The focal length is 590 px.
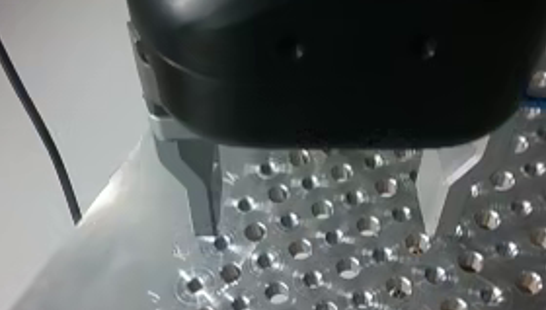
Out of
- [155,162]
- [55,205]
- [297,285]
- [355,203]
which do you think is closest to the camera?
[297,285]

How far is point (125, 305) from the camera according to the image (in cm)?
22.3

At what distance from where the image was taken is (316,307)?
0.21m

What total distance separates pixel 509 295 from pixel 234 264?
0.331ft

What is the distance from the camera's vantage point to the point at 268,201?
24.4cm

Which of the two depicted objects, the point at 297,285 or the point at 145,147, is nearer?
the point at 297,285

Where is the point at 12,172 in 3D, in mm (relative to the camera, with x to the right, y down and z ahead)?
(-490, 34, 1125)

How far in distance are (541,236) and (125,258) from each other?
160mm

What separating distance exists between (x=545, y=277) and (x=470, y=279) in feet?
0.08

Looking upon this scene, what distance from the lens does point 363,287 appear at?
0.21 m

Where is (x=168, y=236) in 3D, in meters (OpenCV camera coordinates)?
(-0.042, 0.033, 0.240)

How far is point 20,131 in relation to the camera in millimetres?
1188

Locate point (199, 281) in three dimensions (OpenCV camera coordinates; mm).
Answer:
(-28, 49, 225)

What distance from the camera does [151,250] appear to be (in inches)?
9.32

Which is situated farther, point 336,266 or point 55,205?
point 55,205

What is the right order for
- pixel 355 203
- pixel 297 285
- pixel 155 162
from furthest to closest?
pixel 155 162, pixel 355 203, pixel 297 285

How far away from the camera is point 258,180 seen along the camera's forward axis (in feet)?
0.82

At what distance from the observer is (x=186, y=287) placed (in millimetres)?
224

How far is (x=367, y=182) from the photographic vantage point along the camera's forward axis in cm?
24.3

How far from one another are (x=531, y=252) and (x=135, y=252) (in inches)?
5.96

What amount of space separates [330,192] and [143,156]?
8.7cm

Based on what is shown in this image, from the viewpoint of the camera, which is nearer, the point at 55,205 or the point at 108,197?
the point at 108,197

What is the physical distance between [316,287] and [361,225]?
0.106 ft
